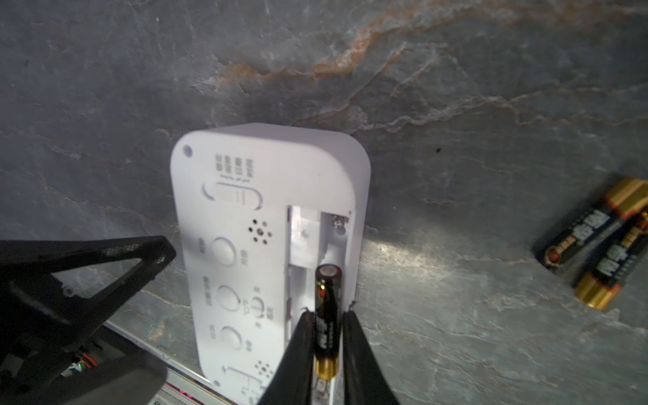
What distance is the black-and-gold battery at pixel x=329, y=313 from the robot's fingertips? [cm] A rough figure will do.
~2 cm
